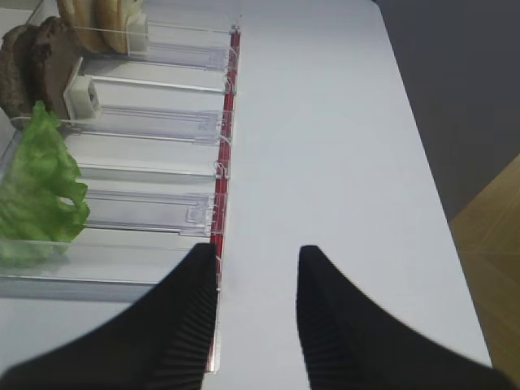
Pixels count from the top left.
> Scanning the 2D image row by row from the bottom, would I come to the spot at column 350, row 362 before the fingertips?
yep
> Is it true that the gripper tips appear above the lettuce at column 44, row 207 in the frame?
nope
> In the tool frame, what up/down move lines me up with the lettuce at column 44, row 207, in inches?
2.0in down
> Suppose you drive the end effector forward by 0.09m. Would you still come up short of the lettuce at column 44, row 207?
yep
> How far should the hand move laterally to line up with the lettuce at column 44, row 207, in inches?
6.0in to the left
